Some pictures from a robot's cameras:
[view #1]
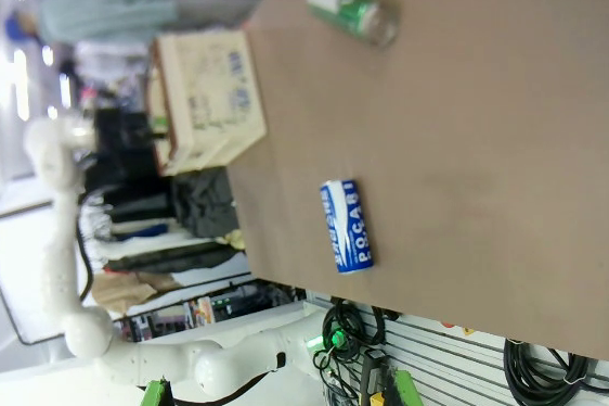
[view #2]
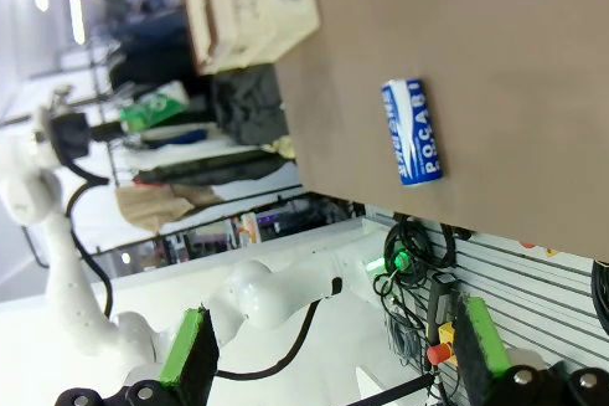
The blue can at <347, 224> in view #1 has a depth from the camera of 54.2 centimeters.
